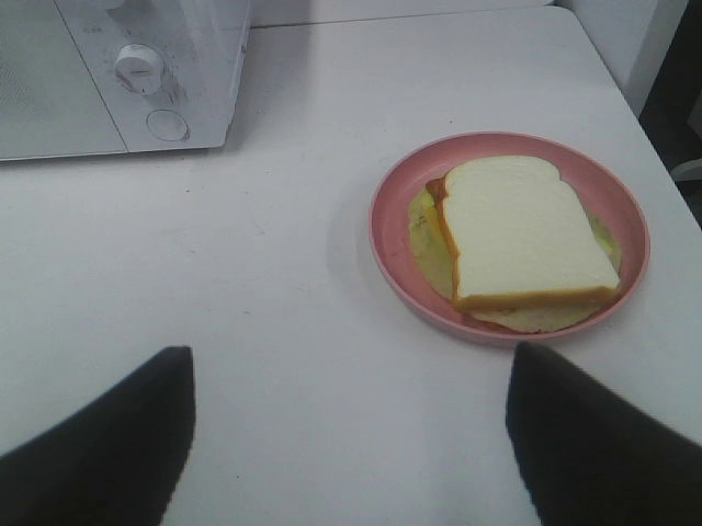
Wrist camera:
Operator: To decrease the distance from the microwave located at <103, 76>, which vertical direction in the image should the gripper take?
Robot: up
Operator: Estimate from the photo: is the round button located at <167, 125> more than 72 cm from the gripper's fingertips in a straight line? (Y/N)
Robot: N
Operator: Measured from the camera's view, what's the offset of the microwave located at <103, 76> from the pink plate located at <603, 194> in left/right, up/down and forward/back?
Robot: left 41.3 cm, then up 10.0 cm, then forward 1.4 cm
